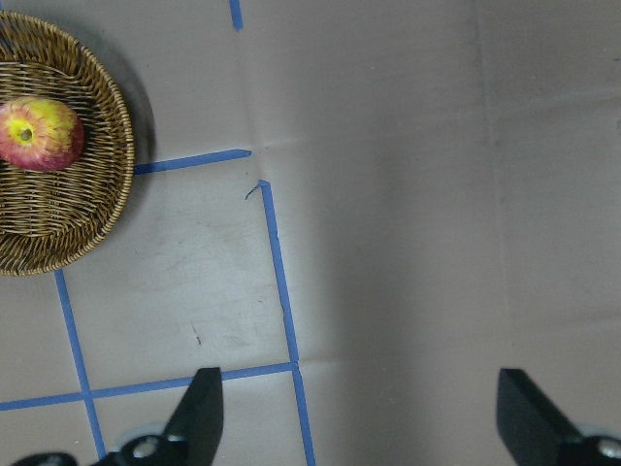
Along the camera's viewing axis, the spot at (x=455, y=309) is 48.7 cm out.
In this image, the depth of the spot at (x=165, y=318) is roughly 49.1 cm.
Checking the spot at (x=34, y=156) against the spot at (x=322, y=322), the one with less depth is the spot at (x=34, y=156).
The spot at (x=417, y=111) lies at roughly 45.5 cm from the camera.
From the lens, the spot at (x=250, y=130) is about 45.9 cm away.
The spot at (x=561, y=94) has a depth from the camera of 45.1 cm.
In the real scene, the spot at (x=455, y=309) and the spot at (x=561, y=94) are separated by 24.2 cm, point to point.
